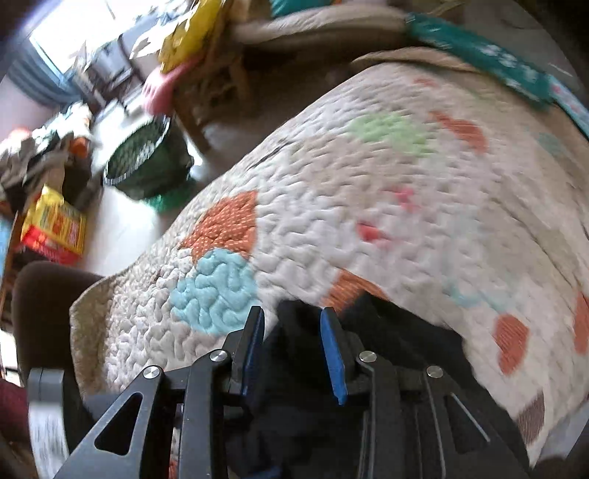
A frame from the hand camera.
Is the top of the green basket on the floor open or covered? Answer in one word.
Open
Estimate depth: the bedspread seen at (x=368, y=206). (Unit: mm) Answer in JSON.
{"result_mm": 191}
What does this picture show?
A gripper reaches toward a dark piece of cloth lying on a pale quilted cover, with a cluttered room in the background.
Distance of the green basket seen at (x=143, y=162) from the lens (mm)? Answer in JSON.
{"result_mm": 463}
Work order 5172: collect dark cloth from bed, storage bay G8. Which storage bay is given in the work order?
The storage bay given is G8.
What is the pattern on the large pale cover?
It has a quilted texture with scattered patches in colours such as orange and light blue.
